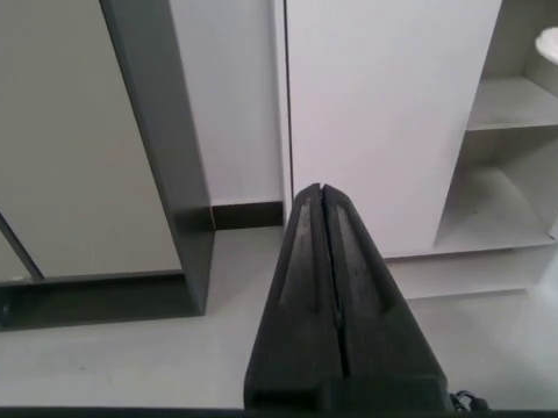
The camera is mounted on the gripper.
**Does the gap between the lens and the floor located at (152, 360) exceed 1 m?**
No.

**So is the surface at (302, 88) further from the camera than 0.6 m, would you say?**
No.

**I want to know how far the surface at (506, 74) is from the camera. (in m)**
0.678

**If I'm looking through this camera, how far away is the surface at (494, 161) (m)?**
0.762

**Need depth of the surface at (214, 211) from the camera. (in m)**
0.841

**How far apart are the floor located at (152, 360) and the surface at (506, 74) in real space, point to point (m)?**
0.797

